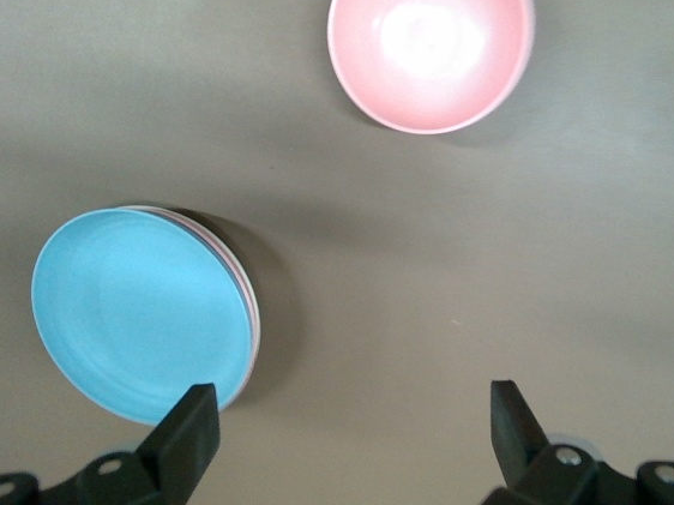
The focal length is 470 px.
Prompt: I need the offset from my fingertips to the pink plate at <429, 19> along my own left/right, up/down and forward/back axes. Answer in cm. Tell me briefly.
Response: It's 5 cm to the right, 19 cm up and 21 cm forward.

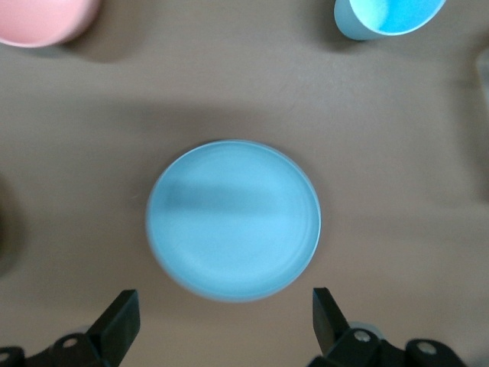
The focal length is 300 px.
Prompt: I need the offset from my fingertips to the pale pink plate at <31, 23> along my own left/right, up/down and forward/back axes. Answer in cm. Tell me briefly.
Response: It's 20 cm to the left, 20 cm up and 16 cm forward.

